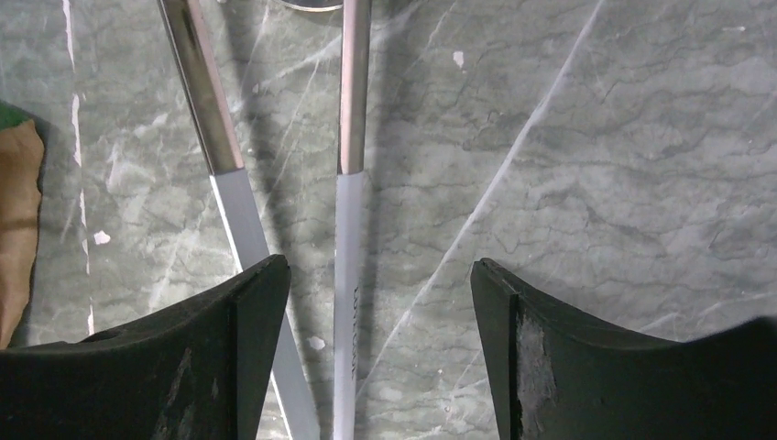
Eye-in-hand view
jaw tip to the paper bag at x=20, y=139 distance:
17.2 cm
